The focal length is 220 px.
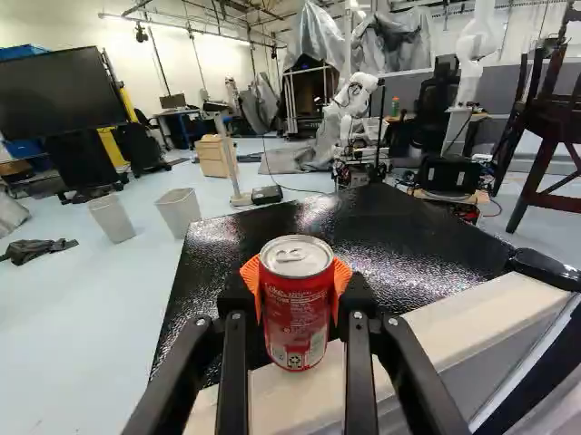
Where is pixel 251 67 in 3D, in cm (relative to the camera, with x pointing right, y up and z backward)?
(-165.8, 558.7, -756.6)

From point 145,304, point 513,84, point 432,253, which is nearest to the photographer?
point 432,253

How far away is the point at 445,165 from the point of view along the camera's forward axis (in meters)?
1.323

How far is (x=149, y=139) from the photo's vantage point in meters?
3.887

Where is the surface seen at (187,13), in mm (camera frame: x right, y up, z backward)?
(-2847, 5446, -5375)

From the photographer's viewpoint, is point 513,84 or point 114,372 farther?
point 513,84

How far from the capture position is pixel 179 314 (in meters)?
0.263

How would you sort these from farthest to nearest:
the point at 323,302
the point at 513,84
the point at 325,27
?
the point at 325,27
the point at 513,84
the point at 323,302

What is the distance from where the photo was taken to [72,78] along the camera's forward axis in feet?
7.980

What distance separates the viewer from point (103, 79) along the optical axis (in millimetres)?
2529

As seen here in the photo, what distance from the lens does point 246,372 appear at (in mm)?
96

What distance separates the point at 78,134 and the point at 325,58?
418.3 centimetres

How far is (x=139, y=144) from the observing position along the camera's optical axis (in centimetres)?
382.2

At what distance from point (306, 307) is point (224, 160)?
3495 mm

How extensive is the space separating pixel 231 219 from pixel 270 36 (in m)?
8.946

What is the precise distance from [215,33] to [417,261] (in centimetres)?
825.6

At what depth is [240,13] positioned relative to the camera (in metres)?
6.365

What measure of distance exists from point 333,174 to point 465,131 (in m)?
1.083

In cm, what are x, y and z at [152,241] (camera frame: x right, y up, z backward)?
(-136.4, -14.2, -200.3)

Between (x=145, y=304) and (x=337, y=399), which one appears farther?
(x=145, y=304)

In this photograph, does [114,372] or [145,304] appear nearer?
[114,372]

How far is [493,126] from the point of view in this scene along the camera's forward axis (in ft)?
8.405

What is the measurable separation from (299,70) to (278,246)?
5.171m
